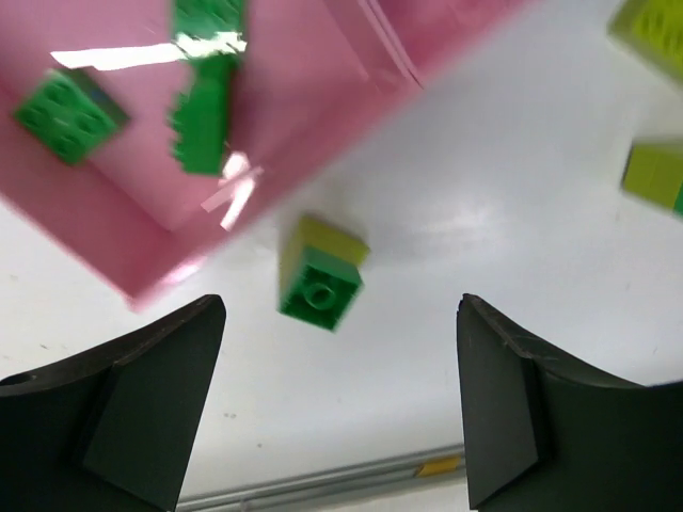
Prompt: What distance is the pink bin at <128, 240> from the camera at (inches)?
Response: 8.0 in

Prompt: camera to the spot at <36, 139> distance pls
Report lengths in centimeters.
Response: 18.9 cm

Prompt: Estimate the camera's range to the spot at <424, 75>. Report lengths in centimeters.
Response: 15.0 cm

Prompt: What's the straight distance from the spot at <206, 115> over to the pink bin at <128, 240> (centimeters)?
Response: 7.4 cm

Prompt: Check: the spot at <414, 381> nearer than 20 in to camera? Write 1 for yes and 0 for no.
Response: 1

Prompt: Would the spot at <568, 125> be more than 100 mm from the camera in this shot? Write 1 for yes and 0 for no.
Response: 1

